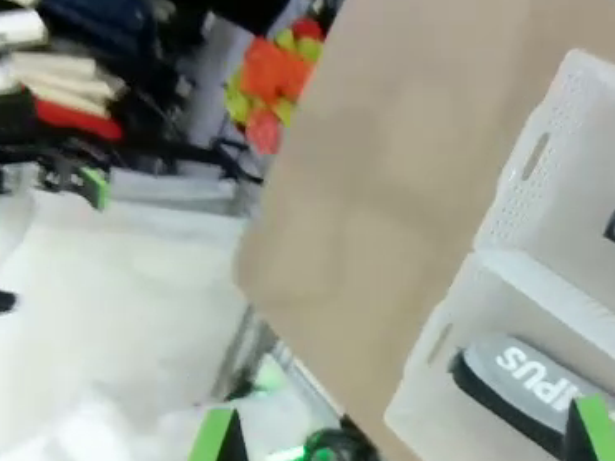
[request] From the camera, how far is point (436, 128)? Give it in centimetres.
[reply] It's about 68.8 cm away.
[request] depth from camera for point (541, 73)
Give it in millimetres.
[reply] Maybe 589 mm.
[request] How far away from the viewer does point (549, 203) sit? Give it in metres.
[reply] 0.570 m.
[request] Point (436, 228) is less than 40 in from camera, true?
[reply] yes
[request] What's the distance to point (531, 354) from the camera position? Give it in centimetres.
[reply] Looks like 54.9 cm.
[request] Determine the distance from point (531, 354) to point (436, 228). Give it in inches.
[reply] Close to 7.5 in.
